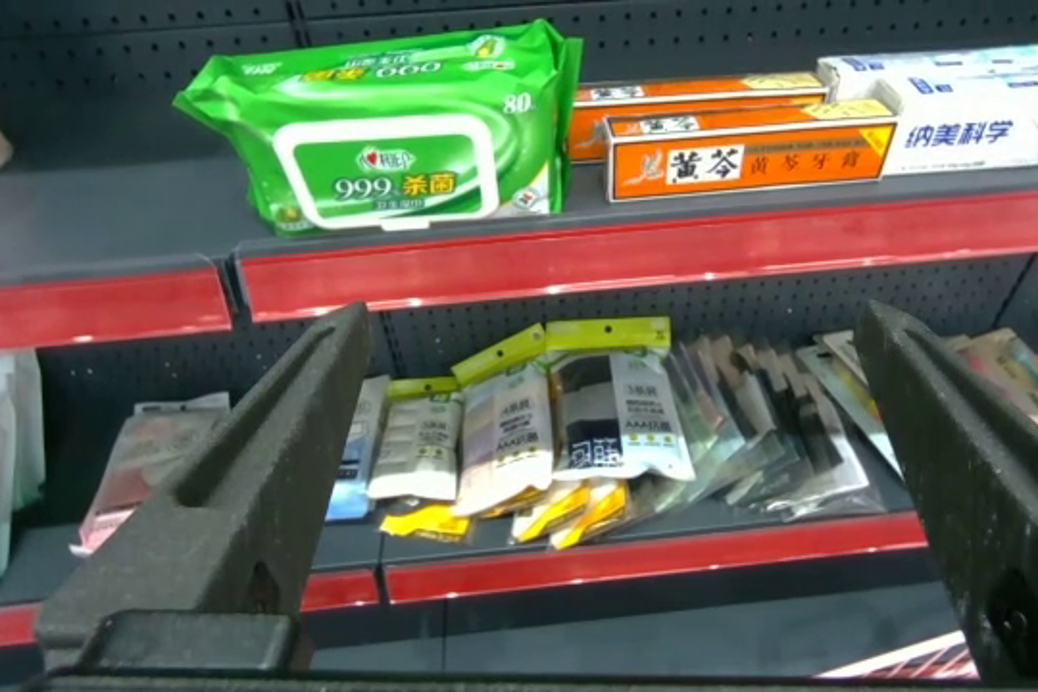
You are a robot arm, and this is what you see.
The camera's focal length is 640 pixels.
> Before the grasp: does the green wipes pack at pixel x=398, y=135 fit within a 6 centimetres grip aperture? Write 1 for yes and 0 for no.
0
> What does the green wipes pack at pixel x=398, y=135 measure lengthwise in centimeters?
It comes to about 18.6 centimetres.
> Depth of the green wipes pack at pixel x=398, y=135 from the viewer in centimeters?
It's about 33.9 centimetres away.
